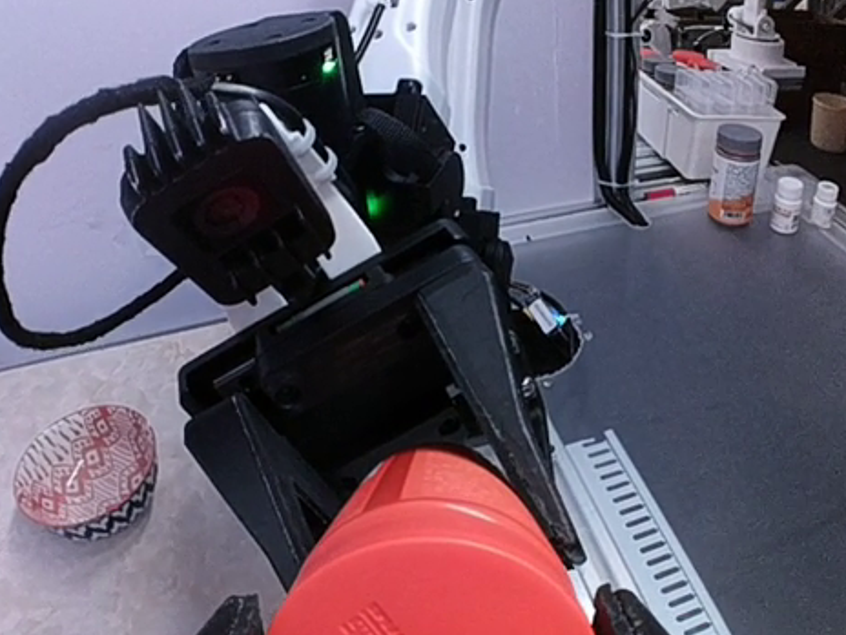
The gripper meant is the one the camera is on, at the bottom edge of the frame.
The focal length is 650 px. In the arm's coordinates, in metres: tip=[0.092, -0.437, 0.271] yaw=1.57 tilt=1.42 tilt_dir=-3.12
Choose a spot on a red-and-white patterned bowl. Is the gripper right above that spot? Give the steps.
Red-and-white patterned bowl: pixel (82, 484)
Where the gripper would land: (427, 626)
Offset right in the picture: about -0.290 m
Offset up in the picture: about 0.239 m
Picture right, in the arm's axes = (cos(yaw), sin(yaw)) = (cos(1.57), sin(1.57)) = (0.001, 1.000)
Picture up, in the arm's axes = (-sin(yaw), cos(yaw)) = (-1.000, 0.001)
Move = offset right * picture right + offset up * picture up = -0.290 * (0.001, 1.000) + 0.239 * (-1.000, 0.001) = (-0.239, -0.290) m
New position = tip + move = (0.092, -0.437) + (-0.239, -0.290) = (-0.147, -0.727) m
Length of the move = sqrt((-0.239)^2 + (-0.290)^2) = 0.376 m
Lined up (within 0.02 m)? 0.376 >= 0.02, so no
